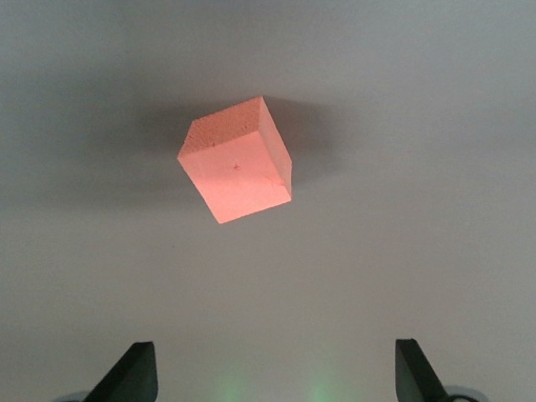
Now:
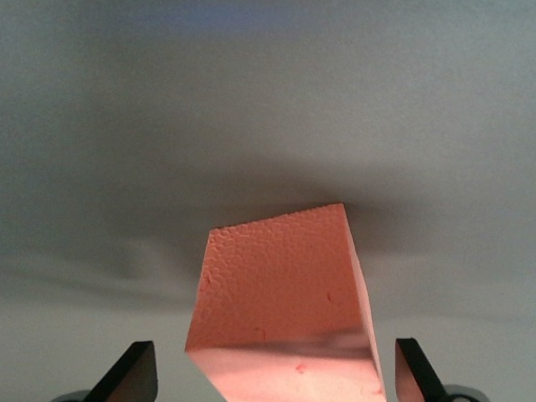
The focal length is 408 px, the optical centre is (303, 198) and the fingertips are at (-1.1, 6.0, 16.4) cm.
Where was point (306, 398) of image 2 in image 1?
[244, 192]
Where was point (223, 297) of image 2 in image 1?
[196, 139]
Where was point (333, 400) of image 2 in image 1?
[259, 192]
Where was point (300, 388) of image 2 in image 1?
[239, 184]
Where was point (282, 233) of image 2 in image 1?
[228, 112]
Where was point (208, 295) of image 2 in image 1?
[190, 140]
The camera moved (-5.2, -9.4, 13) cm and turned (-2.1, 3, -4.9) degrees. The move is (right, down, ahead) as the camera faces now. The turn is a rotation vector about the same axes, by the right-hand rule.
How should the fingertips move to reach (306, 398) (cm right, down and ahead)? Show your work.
In image 1: (244, 192)
Lens distortion: small
Without the rotation = (244, 192) rotated by (2.1, -3, 4.9) degrees = (223, 171)
Parallax in y = 171 - 398 = -227 px
Pixels from centre = 171 - 198 = -27 px
Depth = (focal length × move down - pixels from centre × move ahead) / parallax = (408 × (-9.4) - (-27) × 13) / (-227) = (-3835.2 - (-351)) / (-227) = -3484.2 / (-227) = 15.3 cm
Right of the camera = (x - centre x) × depth / focal length = (306 - 303) × 15.3 / 408 = 0.1 cm
Down from the camera = (y - centre y) × depth / focal length = (398 - 198) × 15.3 / 408 = 7.5 cm
From the fingertips = (right, down, depth) - fingertips = (0.1, 7.5, 15.3) - (-1.1, 6.0, 16.4) = (1.2, 1.5, -1.1) cm
Is that point where the fingertips would close? maybe
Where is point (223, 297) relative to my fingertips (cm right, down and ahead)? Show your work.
In image 1: (196, 139)
Lens distortion: small
Without the rotation = (196, 139) rotated by (2.1, -3, 4.9) degrees = (178, 113)
Parallax in y = 113 - 297 = -184 px
Pixels from centre = 113 - 198 = -85 px
Depth = (focal length × move down - pixels from centre × move ahead) / parallax = (408 × (-9.4) - (-85) × 13) / (-184) = (-3835.2 - (-1105)) / (-184) = -2730.2 / (-184) = 14.8 cm
Right of the camera = (x - centre x) × depth / focal length = (223 - 303) × 14.8 / 408 = -2.9 cm
Down from the camera = (y - centre y) × depth / focal length = (297 - 198) × 14.8 / 408 = 3.6 cm
From the fingertips = (right, down, depth) - fingertips = (-2.9, 3.6, 14.8) - (-1.1, 6.0, 16.4) = (-1.8, -2.4, -1.6) cm
Is that point where the fingertips would close? no
